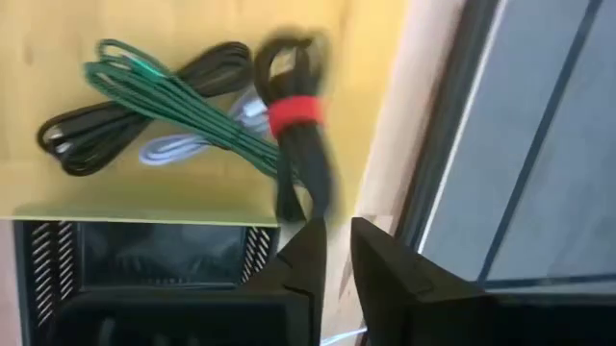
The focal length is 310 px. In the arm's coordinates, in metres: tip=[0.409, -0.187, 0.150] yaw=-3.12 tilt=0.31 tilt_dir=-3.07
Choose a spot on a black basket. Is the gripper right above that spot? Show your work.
Black basket: pixel (61, 270)
Spot straight below the gripper: (268, 141)
Error right in the image ≈ -0.149 m
Error up in the image ≈ -0.080 m
Image right, in the arm's axes = (cos(yaw), sin(yaw)) = (cos(-3.12), sin(-3.12)) = (-1.000, -0.022)
Image up, in the arm's axes = (-sin(yaw), cos(yaw)) = (0.022, -1.000)
Move = error right · image right + error up · image up = -0.149 · (-1.000, -0.022) + (-0.080) · (0.022, -1.000) = (0.147, 0.083) m
Target = tip + move = (0.409, -0.187) + (0.147, 0.083) = (0.556, -0.104) m
Distance to move = √(0.147² + 0.083²) = 0.169 m
Lined up (within 0.02 m)? 0.169 ≥ 0.02, so no
